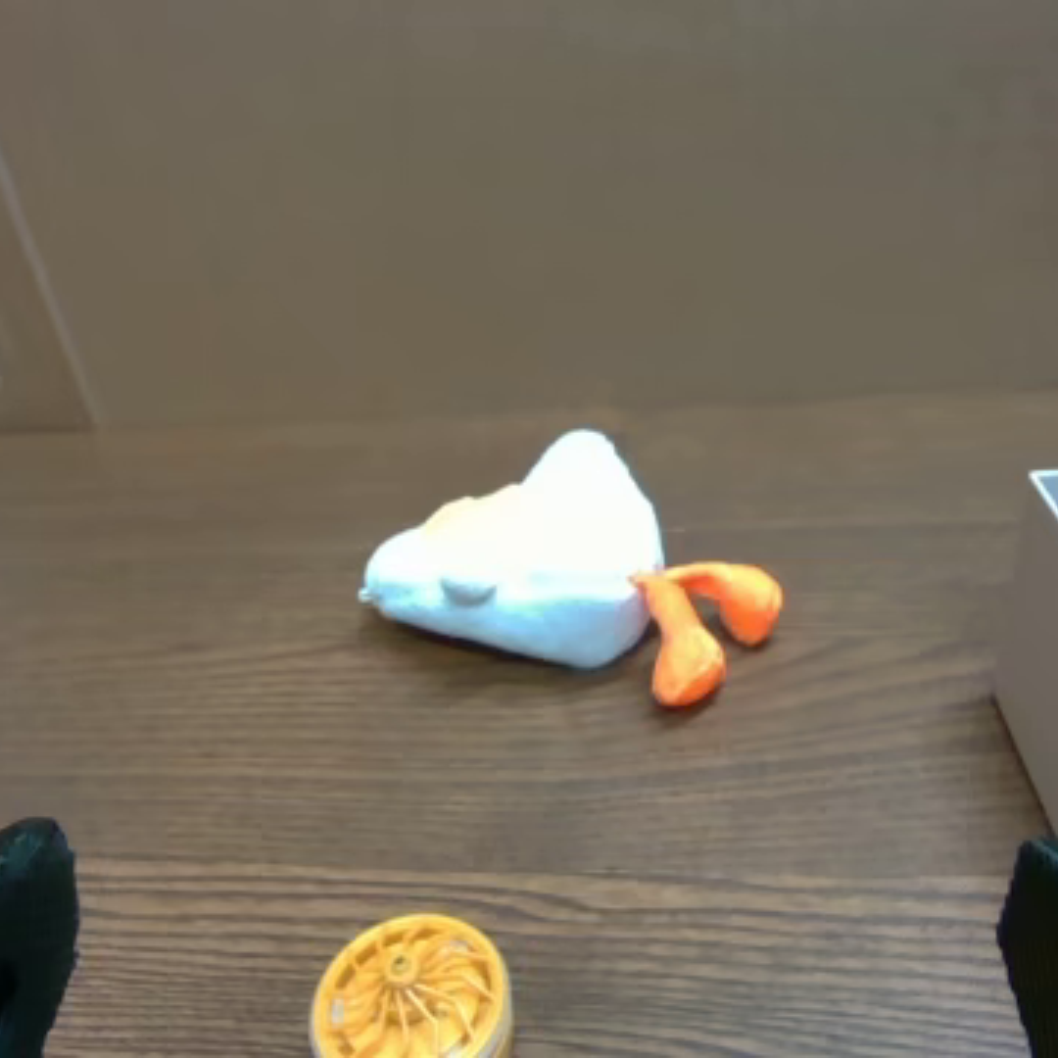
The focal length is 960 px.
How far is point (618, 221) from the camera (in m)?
0.558
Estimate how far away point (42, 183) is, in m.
0.587
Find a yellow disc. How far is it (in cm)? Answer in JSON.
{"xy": [415, 983], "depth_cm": 24.6}
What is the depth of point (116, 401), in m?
0.662
